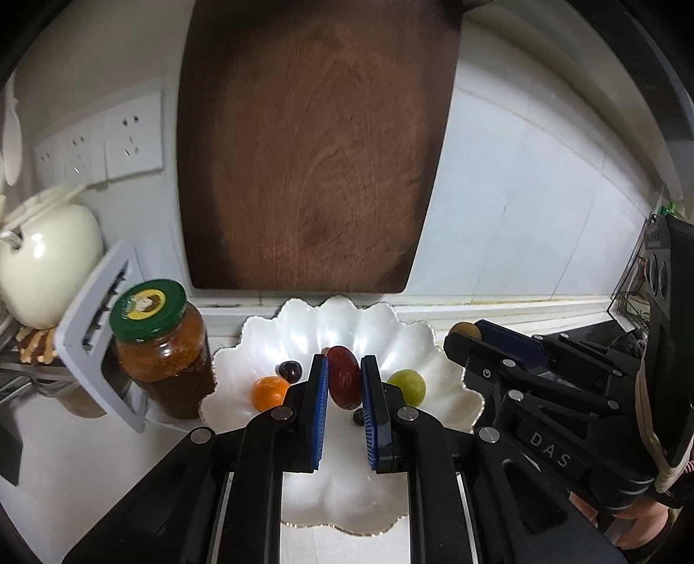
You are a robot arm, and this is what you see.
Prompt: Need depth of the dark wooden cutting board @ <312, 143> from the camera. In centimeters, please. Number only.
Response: 21.9

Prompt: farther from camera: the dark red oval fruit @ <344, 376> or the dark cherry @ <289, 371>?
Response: dark cherry

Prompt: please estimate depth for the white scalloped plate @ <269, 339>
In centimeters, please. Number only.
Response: 31.2

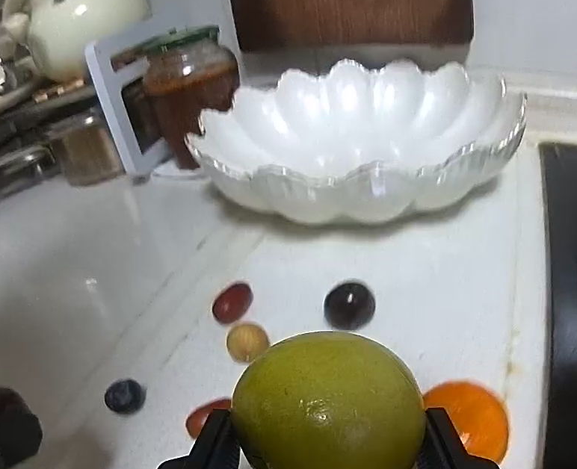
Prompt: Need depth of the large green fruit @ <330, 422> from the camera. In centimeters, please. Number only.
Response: 8.9

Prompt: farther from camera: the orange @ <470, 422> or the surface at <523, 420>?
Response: surface at <523, 420>

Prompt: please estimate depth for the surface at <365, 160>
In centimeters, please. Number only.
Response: 41.5

